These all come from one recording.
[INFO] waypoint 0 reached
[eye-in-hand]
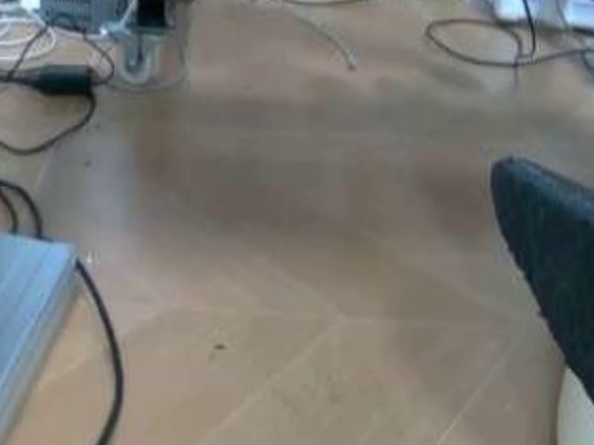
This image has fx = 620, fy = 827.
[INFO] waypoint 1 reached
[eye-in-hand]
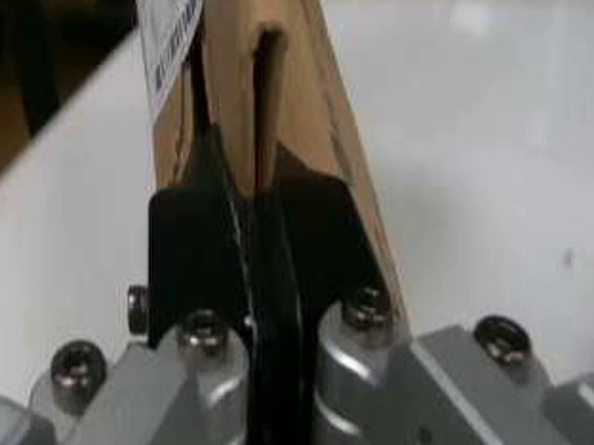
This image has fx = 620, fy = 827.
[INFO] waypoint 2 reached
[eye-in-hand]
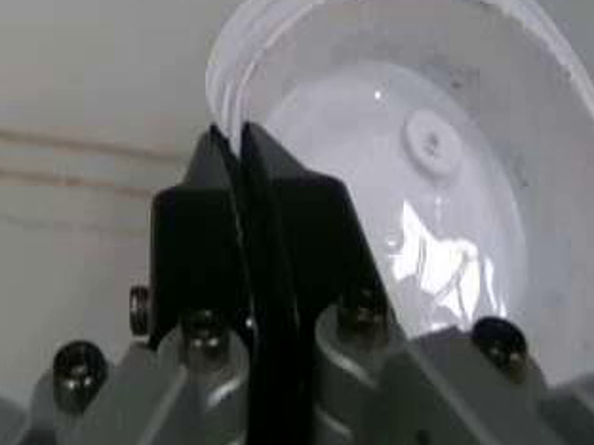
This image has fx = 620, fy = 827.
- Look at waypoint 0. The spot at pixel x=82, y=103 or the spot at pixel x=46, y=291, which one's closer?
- The spot at pixel x=46, y=291.
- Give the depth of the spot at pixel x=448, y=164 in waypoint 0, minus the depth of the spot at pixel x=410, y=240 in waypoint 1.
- 74.1 centimetres.
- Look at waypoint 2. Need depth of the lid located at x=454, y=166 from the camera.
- ~17.1 centimetres.
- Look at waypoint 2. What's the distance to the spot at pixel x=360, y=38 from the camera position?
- ~17.0 centimetres.
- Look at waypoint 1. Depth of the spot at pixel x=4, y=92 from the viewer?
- ~191.9 centimetres.
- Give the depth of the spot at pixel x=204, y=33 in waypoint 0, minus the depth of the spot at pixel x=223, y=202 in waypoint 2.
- 130.0 centimetres.
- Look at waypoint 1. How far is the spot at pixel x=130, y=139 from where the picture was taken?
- ~35.8 centimetres.
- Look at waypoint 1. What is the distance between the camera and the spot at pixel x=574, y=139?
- ~34.8 centimetres.
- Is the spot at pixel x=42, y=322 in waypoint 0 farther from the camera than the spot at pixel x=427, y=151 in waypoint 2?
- Yes.
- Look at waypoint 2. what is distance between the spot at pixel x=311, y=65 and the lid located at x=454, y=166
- ~4.2 centimetres.
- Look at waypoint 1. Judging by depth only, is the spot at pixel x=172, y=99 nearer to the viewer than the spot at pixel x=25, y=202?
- Yes.
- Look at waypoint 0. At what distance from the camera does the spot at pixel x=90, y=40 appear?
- ~129.6 centimetres.
